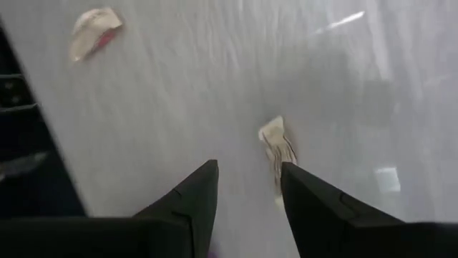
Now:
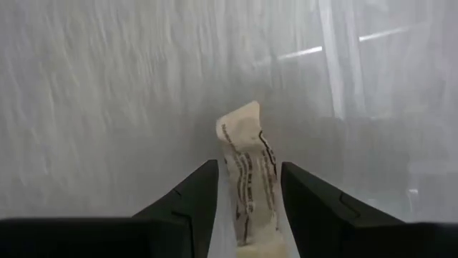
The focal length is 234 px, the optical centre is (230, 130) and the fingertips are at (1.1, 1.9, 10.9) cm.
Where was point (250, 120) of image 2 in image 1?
[277, 128]
